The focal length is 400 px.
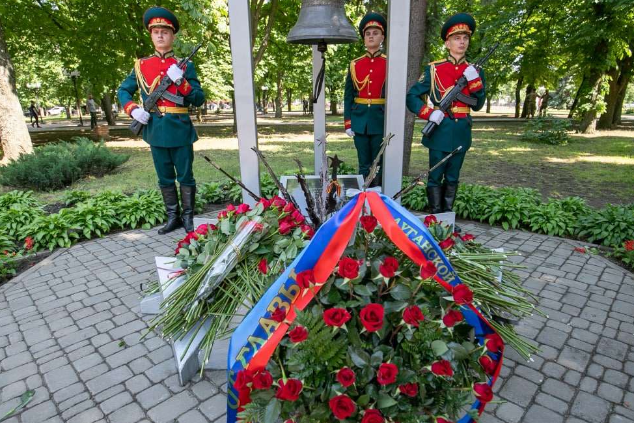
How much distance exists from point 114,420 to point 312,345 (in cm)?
154

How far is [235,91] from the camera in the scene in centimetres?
407

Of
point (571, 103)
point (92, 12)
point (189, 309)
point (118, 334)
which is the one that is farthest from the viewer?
point (571, 103)

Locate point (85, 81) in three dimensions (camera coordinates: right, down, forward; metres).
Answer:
(-9.74, -5.41, 17.31)

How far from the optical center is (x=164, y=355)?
2894 mm

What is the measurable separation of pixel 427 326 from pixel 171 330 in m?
1.56

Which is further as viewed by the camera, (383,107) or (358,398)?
(383,107)

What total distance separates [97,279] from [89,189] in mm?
4400

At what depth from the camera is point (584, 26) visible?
538 inches

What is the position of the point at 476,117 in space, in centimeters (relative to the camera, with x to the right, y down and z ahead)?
(1215, -707, 3094)

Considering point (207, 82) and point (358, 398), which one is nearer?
point (358, 398)

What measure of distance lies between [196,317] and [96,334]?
4.39 feet

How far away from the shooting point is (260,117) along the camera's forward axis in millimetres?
34911

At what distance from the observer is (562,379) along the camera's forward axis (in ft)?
8.45

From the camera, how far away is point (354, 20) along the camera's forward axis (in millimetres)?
15845

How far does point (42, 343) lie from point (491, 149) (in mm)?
12952

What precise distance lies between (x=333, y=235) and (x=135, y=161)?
10.6 meters

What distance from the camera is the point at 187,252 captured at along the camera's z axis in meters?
2.80

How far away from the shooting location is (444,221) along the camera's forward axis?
3.79 meters

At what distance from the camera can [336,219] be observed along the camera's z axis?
185 centimetres

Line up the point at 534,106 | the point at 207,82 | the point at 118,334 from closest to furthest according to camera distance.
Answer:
the point at 118,334
the point at 207,82
the point at 534,106

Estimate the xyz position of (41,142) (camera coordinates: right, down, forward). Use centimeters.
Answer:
(-1100, -272, 1631)

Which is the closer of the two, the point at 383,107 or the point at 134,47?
the point at 383,107
